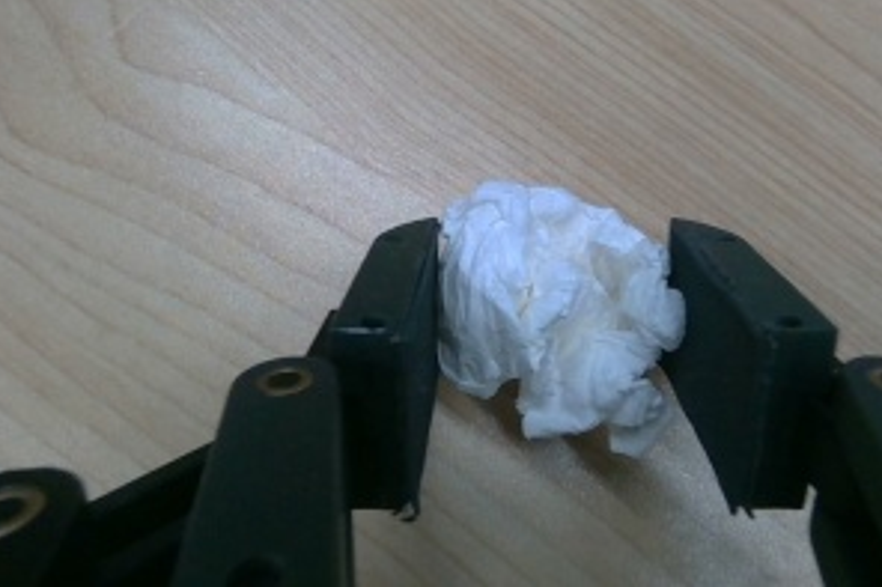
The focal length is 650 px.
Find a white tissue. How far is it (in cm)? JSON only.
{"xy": [564, 311], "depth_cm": 8.4}
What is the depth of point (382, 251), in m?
0.085
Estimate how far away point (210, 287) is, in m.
0.116
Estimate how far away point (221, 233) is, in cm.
12.0
